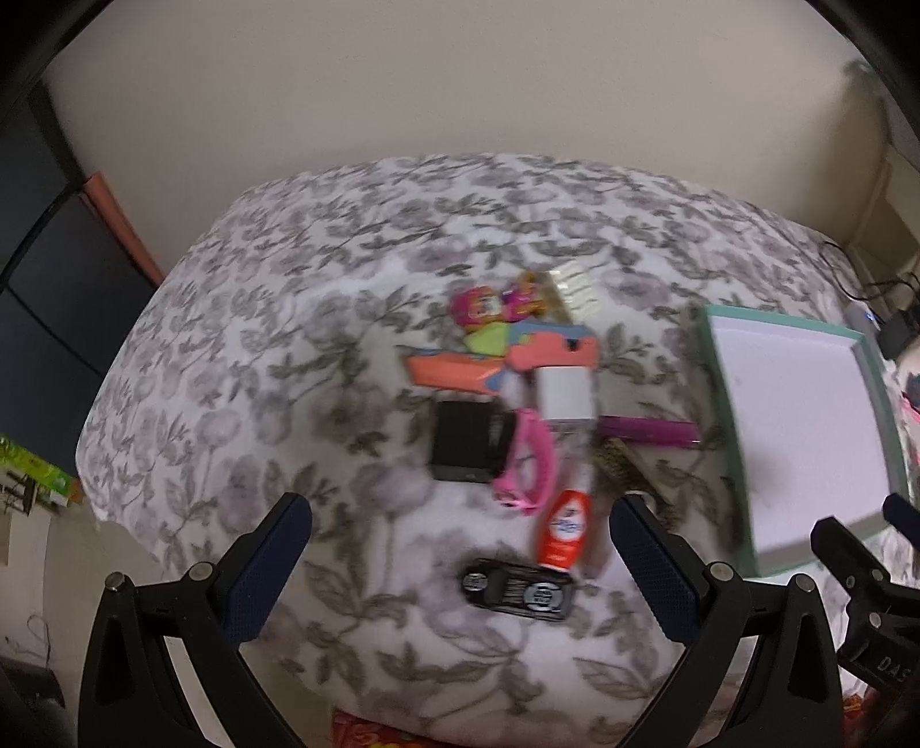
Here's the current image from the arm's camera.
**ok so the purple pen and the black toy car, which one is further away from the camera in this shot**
purple pen

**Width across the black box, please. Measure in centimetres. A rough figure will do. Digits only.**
5

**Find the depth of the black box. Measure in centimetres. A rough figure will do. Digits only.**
24

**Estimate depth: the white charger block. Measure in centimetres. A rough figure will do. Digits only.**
25

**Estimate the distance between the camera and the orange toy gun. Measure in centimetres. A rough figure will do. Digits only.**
27

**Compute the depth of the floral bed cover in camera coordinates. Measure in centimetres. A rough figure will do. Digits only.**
38

